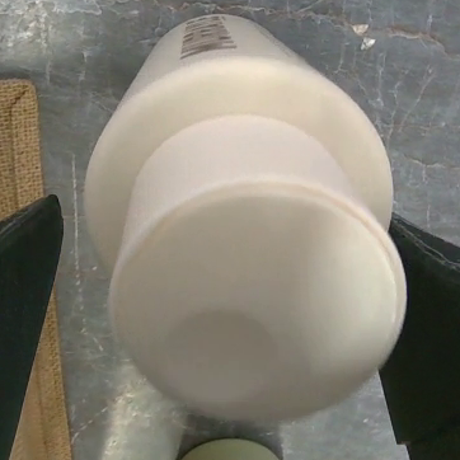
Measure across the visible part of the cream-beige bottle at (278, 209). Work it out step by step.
Real span ≈ 6.5 cm
Endpoints: (100, 254), (390, 182)
Apparent span = √((390 − 100)² + (254 − 182)²) = 299 px
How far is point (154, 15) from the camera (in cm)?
21.1
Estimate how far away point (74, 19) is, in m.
0.211
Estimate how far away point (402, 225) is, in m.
0.118
